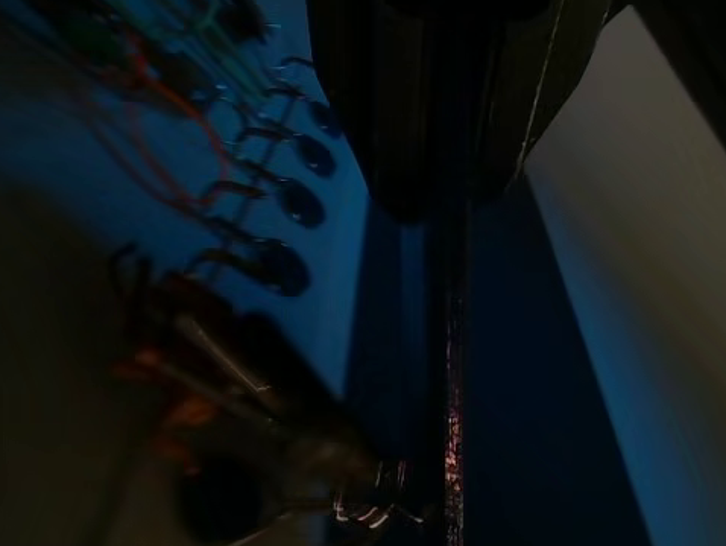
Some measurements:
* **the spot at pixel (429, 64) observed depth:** 0.071 meters
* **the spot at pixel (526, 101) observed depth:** 0.074 meters
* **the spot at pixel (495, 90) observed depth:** 0.072 meters
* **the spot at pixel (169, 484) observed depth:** 0.126 meters
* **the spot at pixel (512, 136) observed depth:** 0.077 meters
